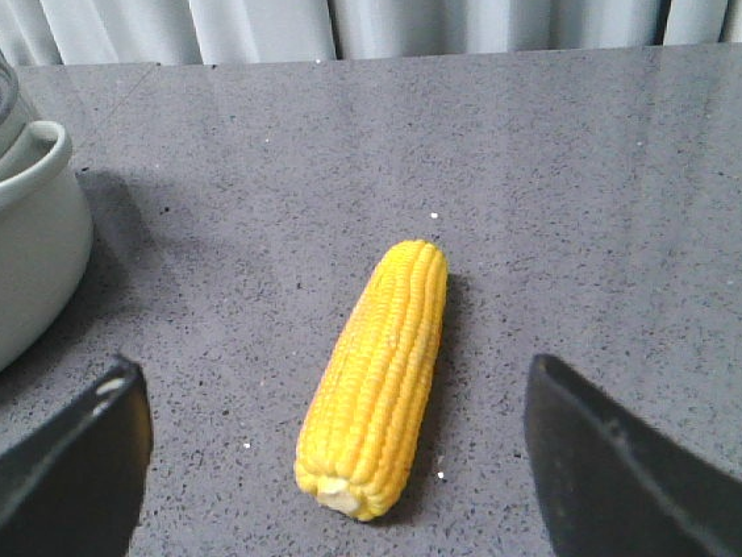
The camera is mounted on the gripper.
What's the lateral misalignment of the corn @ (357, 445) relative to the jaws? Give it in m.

Right by 0.011 m.

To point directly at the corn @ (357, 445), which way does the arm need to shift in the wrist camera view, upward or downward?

Down.

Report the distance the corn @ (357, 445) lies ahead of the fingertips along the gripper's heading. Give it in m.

0.119 m.

